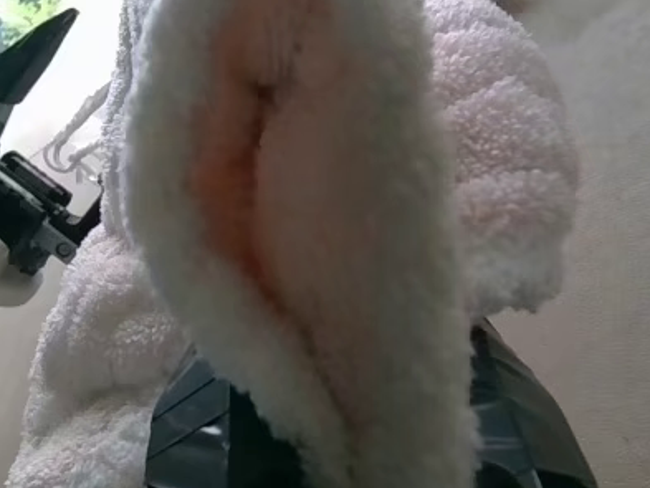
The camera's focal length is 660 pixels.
The point at (505, 78) is at a depth of 0.09 meters.
Measured from the camera, the point at (460, 136) is 0.08 meters away.
Between the point at (604, 344) and the point at (530, 239), the greater distance from the camera belongs to the point at (604, 344).
The distance from the camera to the point at (462, 148) is 0.08 meters.
The point at (642, 404) sits 0.14 meters from the camera.
